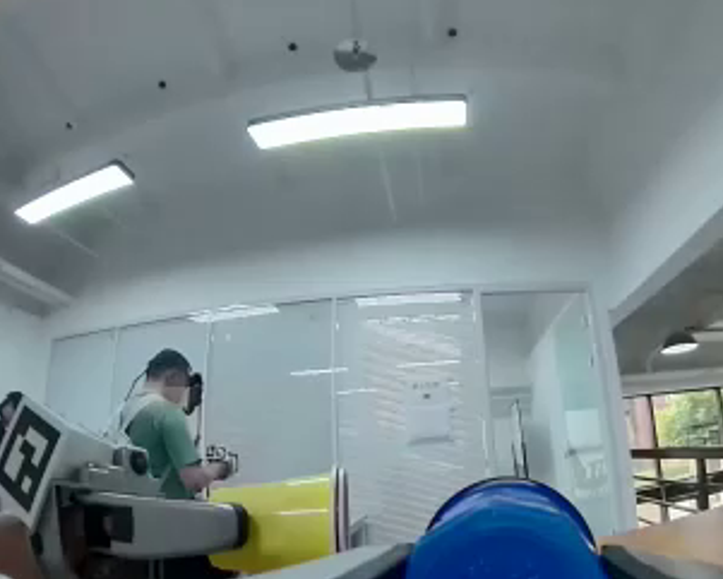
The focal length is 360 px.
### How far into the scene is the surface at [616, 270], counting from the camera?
2.45 meters

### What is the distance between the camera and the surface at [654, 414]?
4.32 meters

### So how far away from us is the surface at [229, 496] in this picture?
0.20 meters

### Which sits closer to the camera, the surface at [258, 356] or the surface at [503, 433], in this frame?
the surface at [258, 356]

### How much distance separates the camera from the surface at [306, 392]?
2.83 meters

